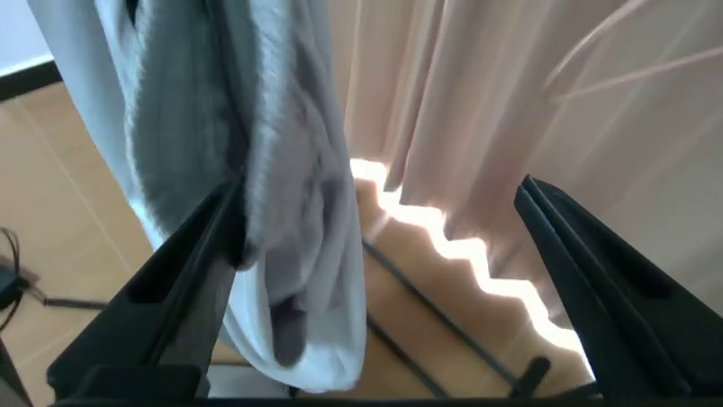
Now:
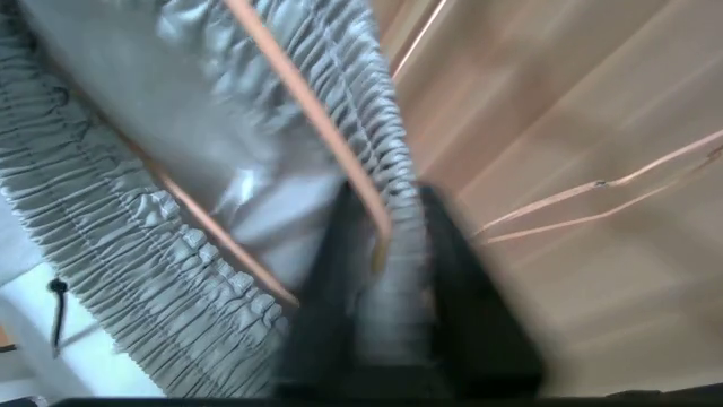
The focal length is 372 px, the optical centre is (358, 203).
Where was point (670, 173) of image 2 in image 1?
out of view
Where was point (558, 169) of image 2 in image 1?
[687, 28]
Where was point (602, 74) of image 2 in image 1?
out of view
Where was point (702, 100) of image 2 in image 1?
out of view
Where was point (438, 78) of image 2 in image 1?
out of view
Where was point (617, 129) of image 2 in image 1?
out of view
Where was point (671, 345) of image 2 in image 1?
out of view
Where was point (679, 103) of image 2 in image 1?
out of view
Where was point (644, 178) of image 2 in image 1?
out of view
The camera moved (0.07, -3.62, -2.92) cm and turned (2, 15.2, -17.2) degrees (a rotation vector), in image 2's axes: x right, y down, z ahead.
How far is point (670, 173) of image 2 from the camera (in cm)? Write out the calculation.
In image 1: out of view, so can't triangulate
Depth: about 52.4 cm
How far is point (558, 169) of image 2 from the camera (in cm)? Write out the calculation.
In image 1: (687, 28)
Lens distortion: small
Without the rotation = (687, 28) rotated by (-2, -15.2, 17.2) degrees = (567, 145)
Disparity in y = 145 - 169 = -24 px
Pixels from centre = 145 - 203 = -58 px
Depth = (focal length * move down - pixels from centre * move ahead) / disparity = (372 * (-3.62) - (-58) * (-2.92)) / (-24) = (-1346.64 - 169.36) / (-24) = -1516 / (-24) = 63.2 cm
